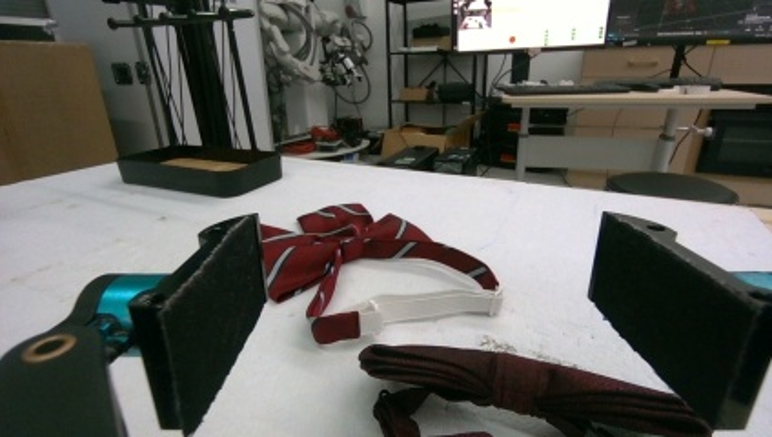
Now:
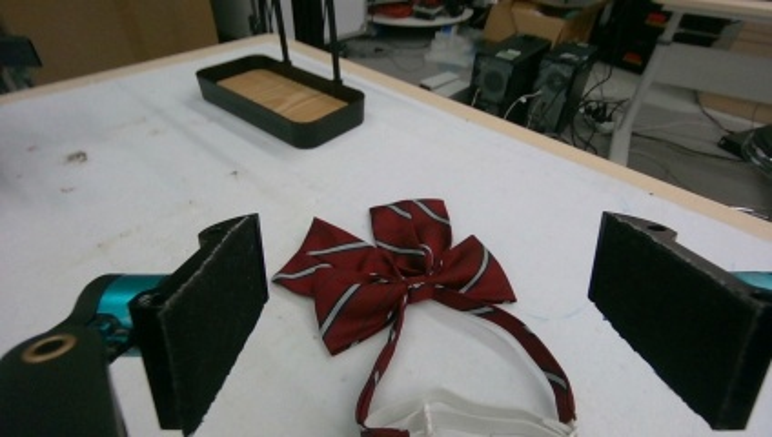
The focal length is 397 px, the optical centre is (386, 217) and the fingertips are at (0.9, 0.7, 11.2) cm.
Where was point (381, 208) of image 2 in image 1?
[308, 215]
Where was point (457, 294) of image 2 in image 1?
[384, 240]
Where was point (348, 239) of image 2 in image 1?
[283, 232]
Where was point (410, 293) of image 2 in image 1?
[343, 248]
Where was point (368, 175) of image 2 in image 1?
[292, 203]
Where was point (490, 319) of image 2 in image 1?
[416, 256]
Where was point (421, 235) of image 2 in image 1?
[346, 223]
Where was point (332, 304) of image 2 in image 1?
[272, 264]
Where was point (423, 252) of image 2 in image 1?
[349, 227]
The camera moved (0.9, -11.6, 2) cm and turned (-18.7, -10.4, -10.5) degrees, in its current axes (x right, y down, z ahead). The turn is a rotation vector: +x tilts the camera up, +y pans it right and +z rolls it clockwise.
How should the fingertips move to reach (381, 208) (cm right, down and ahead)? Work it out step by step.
In image 1: (308, 215)
Lens distortion: small
Corrected for the turn = (308, 215) rotated by (18.7, 10.4, 10.5) degrees = (393, 74)
Disparity in y = 74 − 208 = -134 px
Pixels from centre = 74 − 217 = -143 px
Depth = (focal length × move down − pixels from centre × move ahead) ÷ disparity = (397 × (-11.6) − (-143) × 2) ÷ (-134) = (-4605.2 − (-286)) ÷ (-134) = -4319.2 ÷ (-134) = 32.2 cm
Right of the camera = (x − centre x) × depth ÷ focal length = (381 − 386) × 32.2 ÷ 397 = -0.4 cm
Down from the camera = (y − centre y) × depth ÷ focal length = (208 − 217) × 32.2 ÷ 397 = -0.7 cm
From the fingertips = (right, down, depth) − fingertips = (-0.4, -0.7, 32.2) − (0.9, 0.7, 11.2) = (-1.3, -1.4, 21.0) cm
Between the fingers? no
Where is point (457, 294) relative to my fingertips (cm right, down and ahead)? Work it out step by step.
In image 1: (384, 240)
Lens distortion: small
Corrected for the turn = (384, 240) rotated by (18.7, 10.4, 10.5) degrees = (466, 114)
Disparity in y = 114 − 294 = -180 px
Pixels from centre = 114 − 217 = -103 px
Depth = (focal length × move down − pixels from centre × move ahead) ÷ disparity = (397 × (-11.6) − (-103) × 2) ÷ (-180) = (-4605.2 − (-206)) ÷ (-180) = -4399.2 ÷ (-180) = 24.4 cm
Right of the camera = (x − centre x) × depth ÷ focal length = (457 − 386) × 24.4 ÷ 397 = 4.4 cm
Down from the camera = (y − centre y) × depth ÷ focal length = (294 − 217) × 24.4 ÷ 397 = 4.7 cm
From the fingertips = (right, down, depth) − fingertips = (4.4, 4.7, 24.4) − (0.9, 0.7, 11.2) = (3.5, 4.0, 13.2) cm
Between the fingers? no
